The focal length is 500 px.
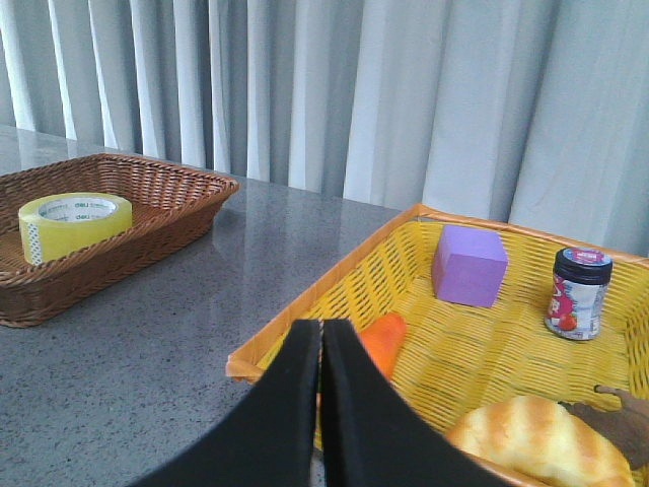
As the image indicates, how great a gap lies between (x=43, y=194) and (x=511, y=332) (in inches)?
22.60

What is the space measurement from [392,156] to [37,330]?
0.558 meters

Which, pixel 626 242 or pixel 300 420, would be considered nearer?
pixel 300 420

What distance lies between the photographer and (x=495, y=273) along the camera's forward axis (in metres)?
0.496

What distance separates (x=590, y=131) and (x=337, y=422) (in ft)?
2.284

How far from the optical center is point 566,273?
1.510 ft

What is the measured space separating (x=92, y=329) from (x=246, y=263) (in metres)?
0.186

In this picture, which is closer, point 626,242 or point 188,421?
point 188,421

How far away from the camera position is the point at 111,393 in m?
0.377

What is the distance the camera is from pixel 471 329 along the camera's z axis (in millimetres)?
482

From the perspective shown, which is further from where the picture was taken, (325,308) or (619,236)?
(619,236)

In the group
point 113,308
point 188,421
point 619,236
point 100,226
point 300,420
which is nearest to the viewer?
point 300,420

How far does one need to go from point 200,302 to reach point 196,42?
1.722 ft

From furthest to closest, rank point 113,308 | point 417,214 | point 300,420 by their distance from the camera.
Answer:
point 417,214
point 113,308
point 300,420

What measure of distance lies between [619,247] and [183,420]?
25.04 inches

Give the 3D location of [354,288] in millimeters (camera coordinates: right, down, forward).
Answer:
(29, 50, 439)

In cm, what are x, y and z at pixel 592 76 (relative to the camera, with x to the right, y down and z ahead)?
(34.1, -19.4, 63.2)

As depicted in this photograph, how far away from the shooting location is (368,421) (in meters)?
0.070

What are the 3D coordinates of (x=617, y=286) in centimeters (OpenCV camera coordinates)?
(30.8, 5.7, 52.4)

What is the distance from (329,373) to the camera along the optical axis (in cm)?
8.7

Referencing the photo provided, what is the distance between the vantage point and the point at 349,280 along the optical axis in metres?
0.433

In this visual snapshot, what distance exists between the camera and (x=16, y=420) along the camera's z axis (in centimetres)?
34.7

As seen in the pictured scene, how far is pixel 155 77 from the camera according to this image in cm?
90.1
